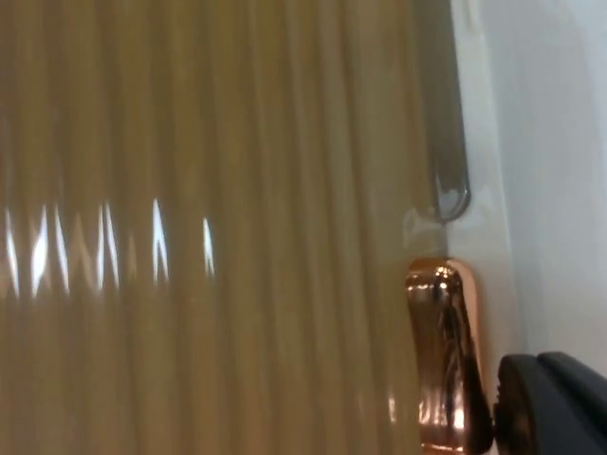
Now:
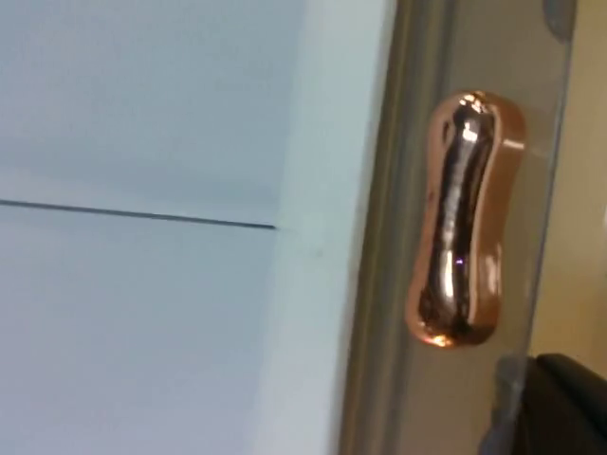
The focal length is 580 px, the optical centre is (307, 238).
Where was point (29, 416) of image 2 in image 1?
out of view
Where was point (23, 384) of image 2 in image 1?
out of view
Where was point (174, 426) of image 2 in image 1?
out of view
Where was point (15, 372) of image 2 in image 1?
out of view
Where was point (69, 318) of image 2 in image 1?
out of view
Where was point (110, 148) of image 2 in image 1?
out of view
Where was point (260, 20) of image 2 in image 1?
out of view
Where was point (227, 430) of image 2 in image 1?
out of view
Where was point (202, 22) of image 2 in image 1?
out of view
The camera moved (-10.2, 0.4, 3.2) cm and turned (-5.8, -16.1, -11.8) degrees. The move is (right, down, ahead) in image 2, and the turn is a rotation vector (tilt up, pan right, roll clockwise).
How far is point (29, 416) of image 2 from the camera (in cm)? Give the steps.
Match in image 1: out of view, so can't triangulate
Depth ≈ 38.4 cm
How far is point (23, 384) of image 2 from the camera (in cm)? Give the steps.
Match in image 1: out of view, so can't triangulate
Depth ≈ 37.6 cm
